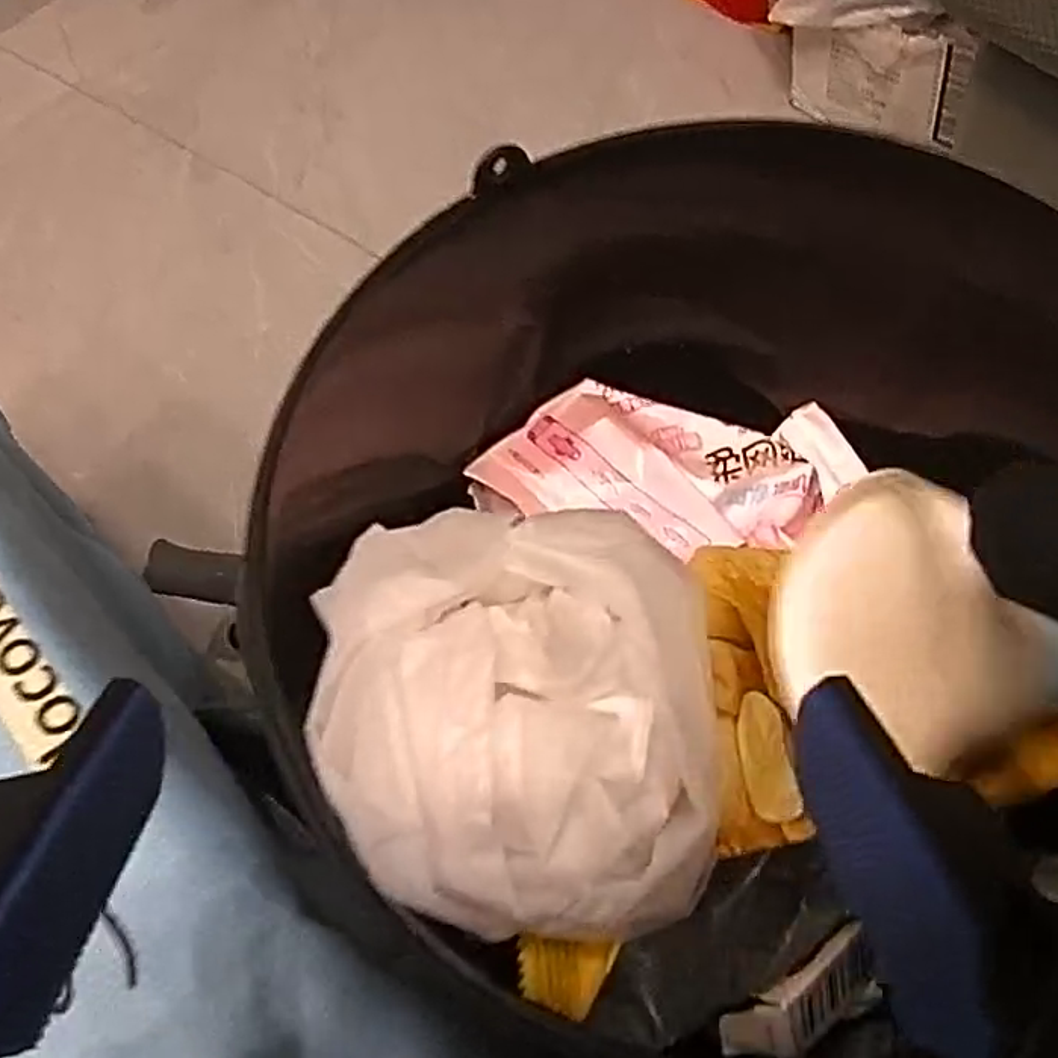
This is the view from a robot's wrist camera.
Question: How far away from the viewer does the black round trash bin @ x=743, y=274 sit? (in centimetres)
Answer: From the lens, the black round trash bin @ x=743, y=274 is about 25.7 centimetres away.

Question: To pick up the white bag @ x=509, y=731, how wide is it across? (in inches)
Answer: The white bag @ x=509, y=731 has a width of 2.3 inches.

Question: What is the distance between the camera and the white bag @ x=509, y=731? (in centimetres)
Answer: The range from the camera to the white bag @ x=509, y=731 is 11.8 centimetres.

